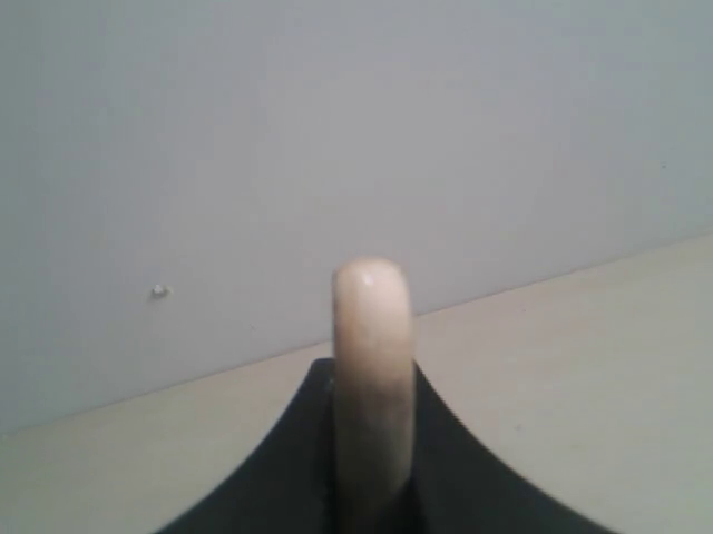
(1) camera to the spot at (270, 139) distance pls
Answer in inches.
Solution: 21.8
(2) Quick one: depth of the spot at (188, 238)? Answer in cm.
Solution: 61.7
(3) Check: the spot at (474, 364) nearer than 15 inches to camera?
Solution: no
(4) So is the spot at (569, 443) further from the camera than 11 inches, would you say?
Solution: yes
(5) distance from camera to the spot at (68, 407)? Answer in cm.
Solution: 75.6
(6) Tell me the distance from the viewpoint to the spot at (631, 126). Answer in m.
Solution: 0.493
